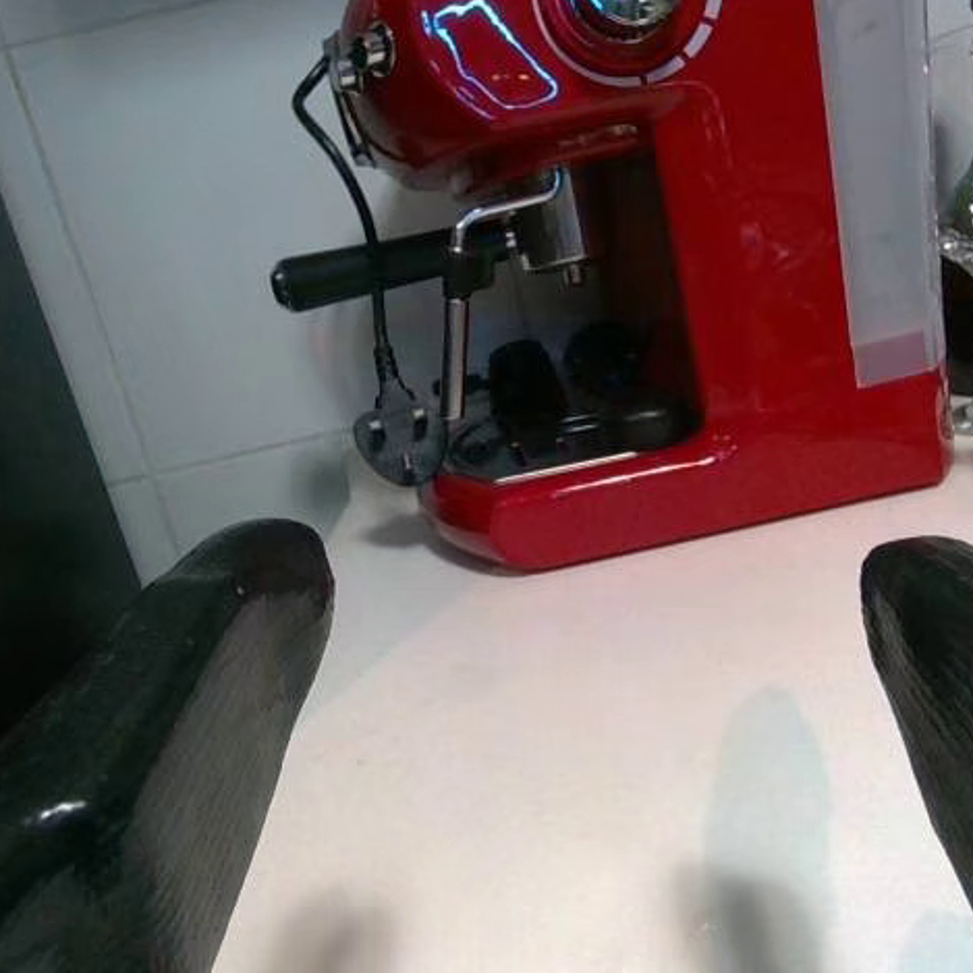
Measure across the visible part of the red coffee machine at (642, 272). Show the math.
True size ≈ 31.4 cm
Edge pixels: (276, 272), (934, 272)
Size in the image = 934 − 276 = 658 px
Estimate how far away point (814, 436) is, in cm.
37.4
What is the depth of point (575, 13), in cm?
31.8
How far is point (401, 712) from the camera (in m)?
0.282
